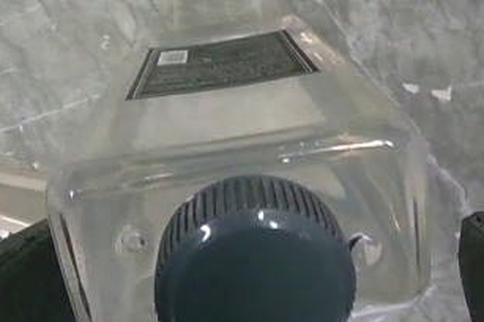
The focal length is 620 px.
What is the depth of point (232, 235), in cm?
10.1
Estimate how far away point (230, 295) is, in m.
0.105
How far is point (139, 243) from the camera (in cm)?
11.8
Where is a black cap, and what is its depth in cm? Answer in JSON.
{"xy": [257, 278], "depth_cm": 10.4}
